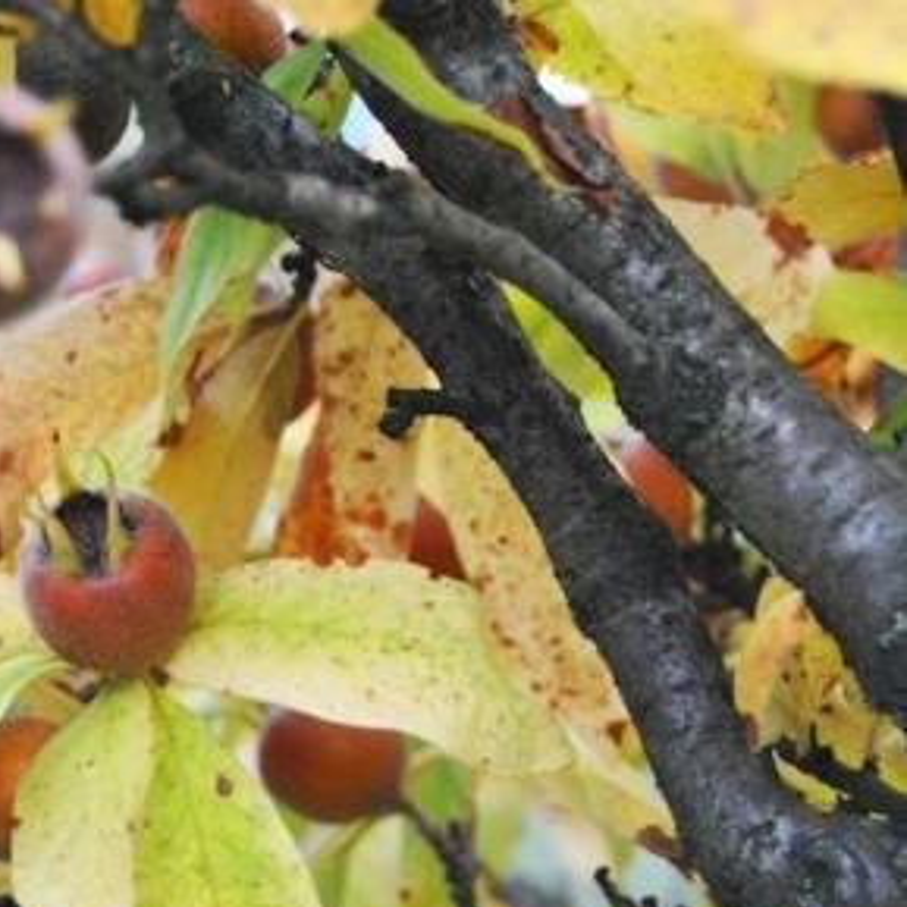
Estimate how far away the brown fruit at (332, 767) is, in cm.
117.2
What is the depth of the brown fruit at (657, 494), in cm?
111.4
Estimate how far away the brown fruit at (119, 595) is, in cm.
98.3
